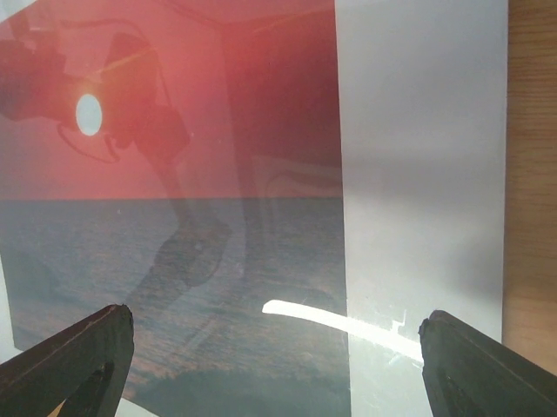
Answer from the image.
[request] The spot at pixel [504, 170] and the spot at pixel [385, 359]: which is further from the camera?
A. the spot at pixel [385, 359]
B. the spot at pixel [504, 170]
[reply] A
[request] The spot at pixel [144, 35] and the mat seen at [422, 174]: which is further from the camera?
A. the spot at pixel [144, 35]
B. the mat seen at [422, 174]
[reply] A
[request] The spot at pixel [344, 352] and the spot at pixel [477, 312]: which is further from the camera?
A. the spot at pixel [477, 312]
B. the spot at pixel [344, 352]
[reply] B
[request] The spot at pixel [345, 396] and the spot at pixel [85, 380]: which is further from the camera?
A. the spot at pixel [345, 396]
B. the spot at pixel [85, 380]
[reply] A
[request] The spot at pixel [504, 170] is how far from the spot at pixel [344, 352]?
A. 4 centimetres
B. 2 centimetres
C. 9 centimetres
D. 19 centimetres
[reply] C
